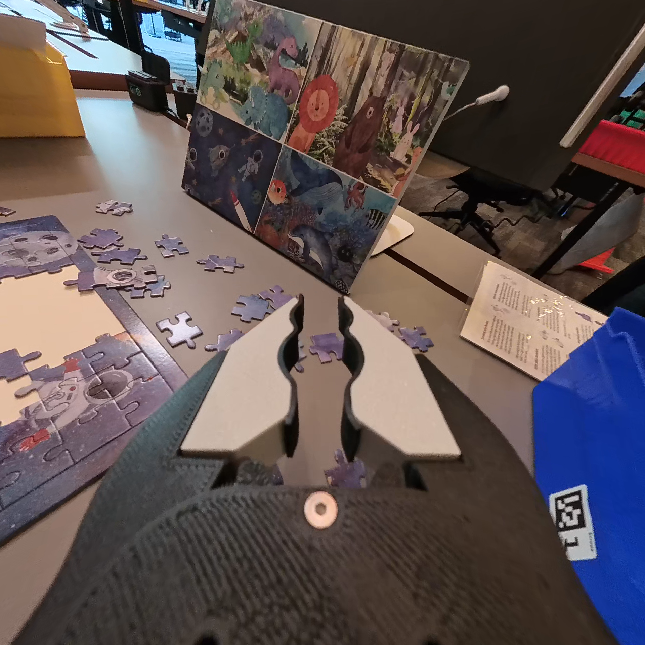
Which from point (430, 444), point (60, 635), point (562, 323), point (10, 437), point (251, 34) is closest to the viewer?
point (60, 635)

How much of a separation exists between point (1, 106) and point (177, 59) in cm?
569.5

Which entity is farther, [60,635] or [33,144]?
[33,144]

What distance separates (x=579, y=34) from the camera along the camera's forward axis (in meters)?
0.206

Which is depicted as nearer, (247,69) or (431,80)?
(431,80)

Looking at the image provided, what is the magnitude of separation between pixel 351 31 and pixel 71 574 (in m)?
0.381

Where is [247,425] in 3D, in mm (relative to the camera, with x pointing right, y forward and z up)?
(-19, 69, -26)

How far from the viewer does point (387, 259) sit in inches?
15.29

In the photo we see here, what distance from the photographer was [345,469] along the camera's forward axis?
189 millimetres

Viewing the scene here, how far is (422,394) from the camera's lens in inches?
3.08

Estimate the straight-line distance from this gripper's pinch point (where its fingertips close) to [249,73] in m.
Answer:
0.324

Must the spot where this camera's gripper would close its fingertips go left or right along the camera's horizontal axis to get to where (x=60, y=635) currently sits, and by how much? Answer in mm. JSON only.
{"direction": "left", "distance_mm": 37}

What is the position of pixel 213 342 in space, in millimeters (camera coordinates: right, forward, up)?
(-96, 237, -18)

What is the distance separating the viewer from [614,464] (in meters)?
0.153

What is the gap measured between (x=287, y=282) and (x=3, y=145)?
468 mm

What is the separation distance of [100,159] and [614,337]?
647mm

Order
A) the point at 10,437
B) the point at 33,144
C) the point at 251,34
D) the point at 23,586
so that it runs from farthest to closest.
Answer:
the point at 33,144
the point at 251,34
the point at 10,437
the point at 23,586

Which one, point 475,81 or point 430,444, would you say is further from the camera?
point 475,81

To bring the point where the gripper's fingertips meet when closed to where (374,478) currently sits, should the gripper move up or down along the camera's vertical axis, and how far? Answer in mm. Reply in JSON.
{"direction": "down", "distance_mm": 48}

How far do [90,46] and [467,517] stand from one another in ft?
4.379

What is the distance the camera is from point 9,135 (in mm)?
397

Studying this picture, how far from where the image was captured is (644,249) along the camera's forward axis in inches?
113.35

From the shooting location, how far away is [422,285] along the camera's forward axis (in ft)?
1.188

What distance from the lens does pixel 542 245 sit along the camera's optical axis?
2.457 meters

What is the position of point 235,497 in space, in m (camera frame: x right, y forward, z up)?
(-0.016, 0.051, -0.033)

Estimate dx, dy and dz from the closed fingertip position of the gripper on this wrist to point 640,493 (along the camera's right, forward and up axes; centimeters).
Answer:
(15.6, -2.0, -9.8)

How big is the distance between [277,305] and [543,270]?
6.166 ft
